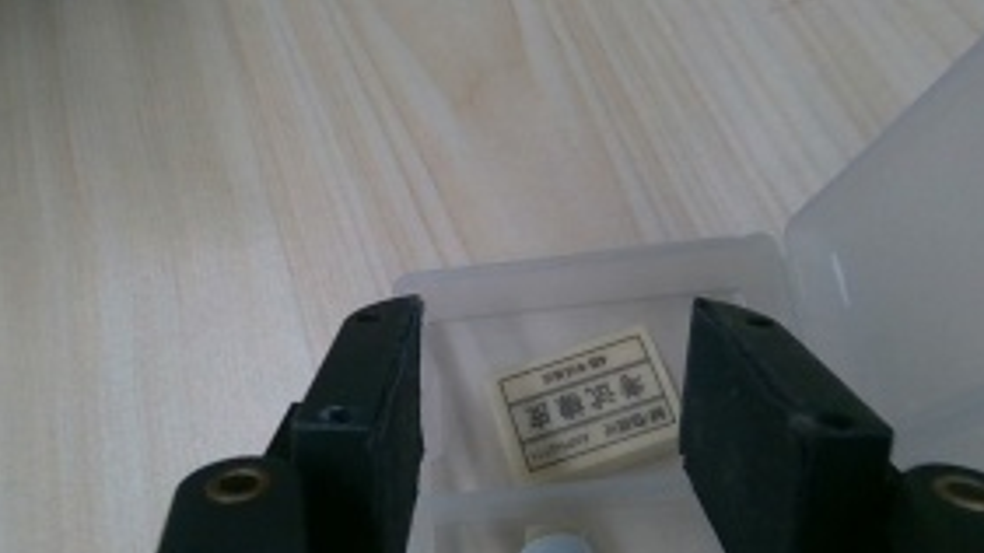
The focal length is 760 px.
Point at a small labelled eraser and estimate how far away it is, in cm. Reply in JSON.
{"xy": [586, 404], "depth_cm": 13.7}
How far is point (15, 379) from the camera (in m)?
0.165
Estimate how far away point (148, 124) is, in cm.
19.1
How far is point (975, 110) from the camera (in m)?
0.097
